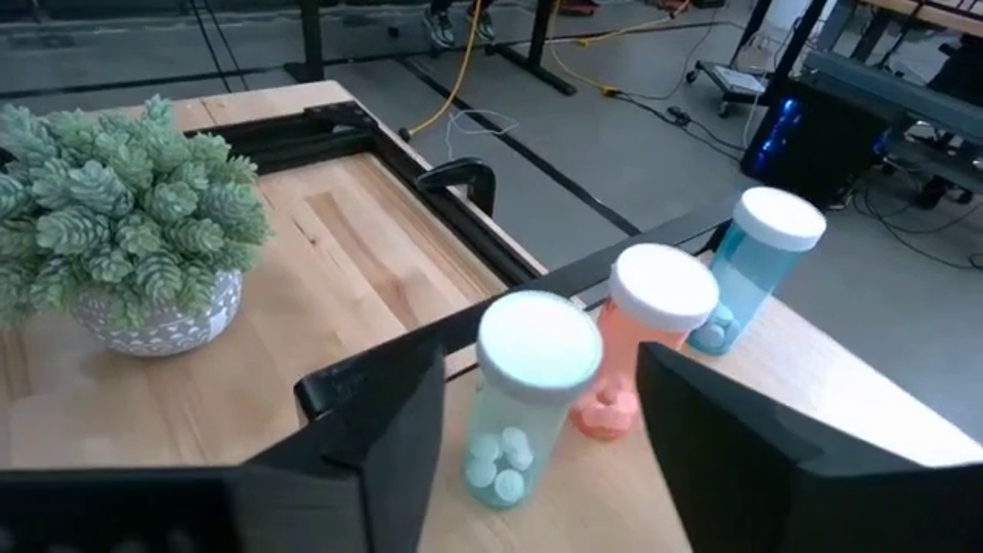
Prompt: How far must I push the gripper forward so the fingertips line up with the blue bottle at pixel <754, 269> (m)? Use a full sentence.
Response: In the gripper's forward direction, the gap from the tips to the blue bottle at pixel <754, 269> measures 0.062 m.

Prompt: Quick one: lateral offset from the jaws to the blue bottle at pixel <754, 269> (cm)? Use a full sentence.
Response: Measured left/right from the fingertips, the blue bottle at pixel <754, 269> sits 7.4 cm to the right.

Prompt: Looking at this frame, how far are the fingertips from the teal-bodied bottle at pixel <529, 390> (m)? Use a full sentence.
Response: Distance from the claw tips to the teal-bodied bottle at pixel <529, 390> is estimated at 0.010 m.

